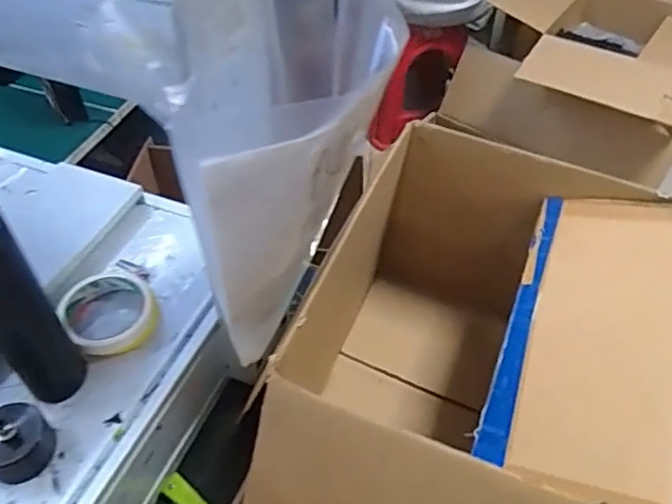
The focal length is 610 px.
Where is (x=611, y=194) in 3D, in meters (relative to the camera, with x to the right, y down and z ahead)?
(0.362, -0.076, 0.803)

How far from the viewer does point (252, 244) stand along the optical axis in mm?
485

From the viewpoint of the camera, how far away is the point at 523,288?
0.72 meters

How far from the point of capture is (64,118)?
1.25m

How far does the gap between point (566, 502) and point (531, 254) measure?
0.34 metres

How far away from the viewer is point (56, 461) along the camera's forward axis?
533mm

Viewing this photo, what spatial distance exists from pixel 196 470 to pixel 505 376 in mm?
358

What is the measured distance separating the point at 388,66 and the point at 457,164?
451 millimetres

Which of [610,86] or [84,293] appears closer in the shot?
[84,293]

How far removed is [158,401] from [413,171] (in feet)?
1.66

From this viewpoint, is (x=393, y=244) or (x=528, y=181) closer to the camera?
(x=528, y=181)

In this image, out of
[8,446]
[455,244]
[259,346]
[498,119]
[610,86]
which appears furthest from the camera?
[498,119]

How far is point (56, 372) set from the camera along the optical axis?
1.809 ft

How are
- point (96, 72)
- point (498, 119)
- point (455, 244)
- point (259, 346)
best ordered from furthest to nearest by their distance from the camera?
1. point (498, 119)
2. point (455, 244)
3. point (259, 346)
4. point (96, 72)

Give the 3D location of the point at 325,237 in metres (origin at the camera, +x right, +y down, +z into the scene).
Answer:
(-0.013, -0.017, 0.721)

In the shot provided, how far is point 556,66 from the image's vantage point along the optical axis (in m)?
1.71

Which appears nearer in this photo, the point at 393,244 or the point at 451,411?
the point at 451,411

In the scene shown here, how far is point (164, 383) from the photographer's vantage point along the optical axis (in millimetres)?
595

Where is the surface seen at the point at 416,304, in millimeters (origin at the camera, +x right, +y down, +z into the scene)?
(134, 87, 1012)

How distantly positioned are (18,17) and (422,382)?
75.4cm

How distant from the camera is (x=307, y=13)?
0.50 meters

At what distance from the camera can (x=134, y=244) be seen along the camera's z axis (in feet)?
2.35

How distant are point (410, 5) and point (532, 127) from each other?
0.64 metres
